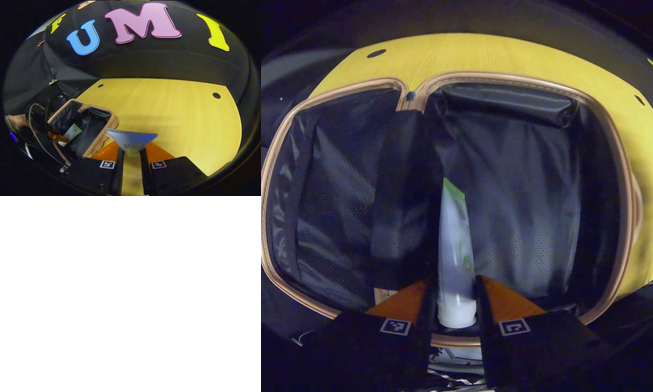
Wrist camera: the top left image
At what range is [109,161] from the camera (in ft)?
0.212

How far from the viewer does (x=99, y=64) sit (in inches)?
25.87

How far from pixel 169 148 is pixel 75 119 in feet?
1.430

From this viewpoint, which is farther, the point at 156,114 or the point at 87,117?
the point at 87,117

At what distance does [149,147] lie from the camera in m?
0.097

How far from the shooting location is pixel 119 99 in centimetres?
51.2

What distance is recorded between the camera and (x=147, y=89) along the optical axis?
0.527 meters

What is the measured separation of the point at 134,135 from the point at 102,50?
2.139 ft

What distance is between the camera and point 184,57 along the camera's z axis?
367 mm

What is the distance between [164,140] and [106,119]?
0.836 ft

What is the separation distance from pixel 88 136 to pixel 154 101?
0.363 meters

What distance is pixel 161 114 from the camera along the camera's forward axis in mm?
351

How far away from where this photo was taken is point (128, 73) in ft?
2.173

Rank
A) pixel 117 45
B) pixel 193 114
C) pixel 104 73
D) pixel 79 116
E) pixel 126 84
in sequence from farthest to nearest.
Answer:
pixel 104 73 > pixel 126 84 > pixel 117 45 > pixel 79 116 > pixel 193 114

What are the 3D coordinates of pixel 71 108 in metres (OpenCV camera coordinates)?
(-0.363, 0.075, 0.447)

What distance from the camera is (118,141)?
0.284ft

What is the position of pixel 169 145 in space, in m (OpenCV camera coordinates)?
(0.132, 0.184, 0.232)

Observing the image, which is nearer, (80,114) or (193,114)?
(193,114)

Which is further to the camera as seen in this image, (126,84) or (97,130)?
(126,84)

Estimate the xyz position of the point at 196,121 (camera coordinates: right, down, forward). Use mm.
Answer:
(268, 104, 265)

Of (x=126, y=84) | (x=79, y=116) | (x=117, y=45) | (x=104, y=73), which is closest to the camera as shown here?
(x=79, y=116)

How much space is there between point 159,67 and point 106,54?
1.276 feet

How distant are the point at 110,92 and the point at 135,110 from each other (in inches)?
11.10
